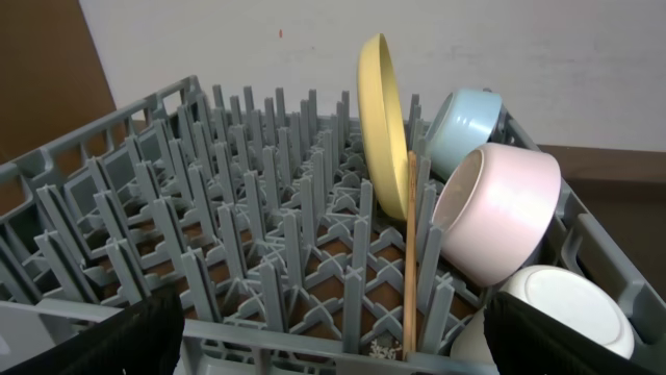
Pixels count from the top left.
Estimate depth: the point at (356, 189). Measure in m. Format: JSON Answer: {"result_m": 0.426}
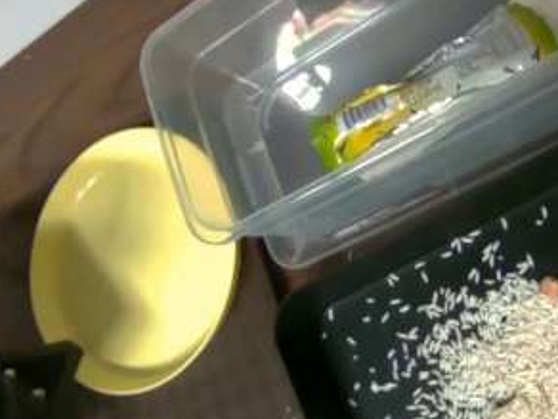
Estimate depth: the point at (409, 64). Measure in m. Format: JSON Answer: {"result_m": 0.376}
